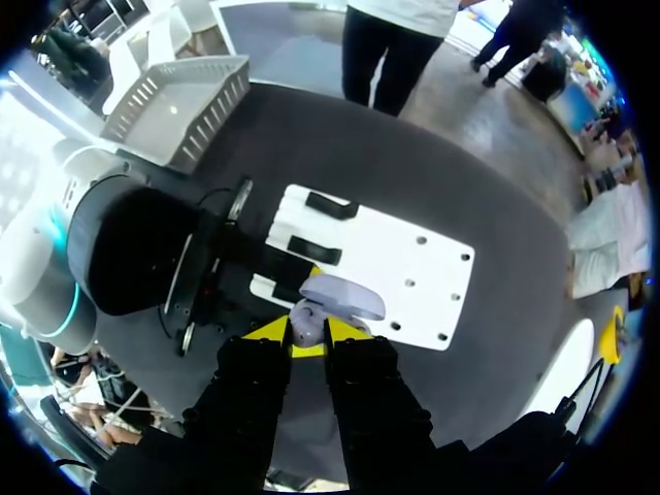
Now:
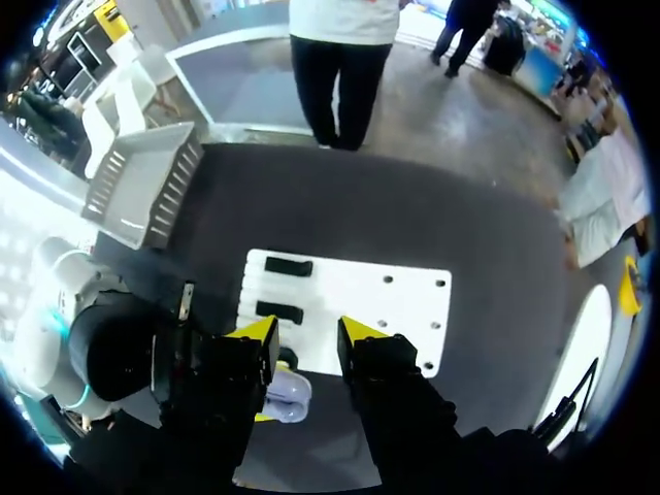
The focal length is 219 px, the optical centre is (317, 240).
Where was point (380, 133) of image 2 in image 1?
[409, 120]
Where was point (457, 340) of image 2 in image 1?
[469, 318]
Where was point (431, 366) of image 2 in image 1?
[445, 337]
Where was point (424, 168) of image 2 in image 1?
[463, 152]
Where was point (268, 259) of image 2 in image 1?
[311, 195]
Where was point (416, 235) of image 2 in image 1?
[449, 207]
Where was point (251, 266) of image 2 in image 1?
[288, 200]
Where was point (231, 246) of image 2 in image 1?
[268, 178]
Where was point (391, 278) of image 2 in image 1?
[425, 240]
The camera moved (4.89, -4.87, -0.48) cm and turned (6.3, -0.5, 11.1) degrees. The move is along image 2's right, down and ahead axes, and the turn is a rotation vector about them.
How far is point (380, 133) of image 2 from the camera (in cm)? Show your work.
In image 1: (409, 120)
Lens distortion: too large to triangulate
Depth ≈ 116.9 cm
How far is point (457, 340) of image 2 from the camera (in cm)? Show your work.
In image 1: (469, 318)
Lens distortion: too large to triangulate
Depth ≈ 24.8 cm
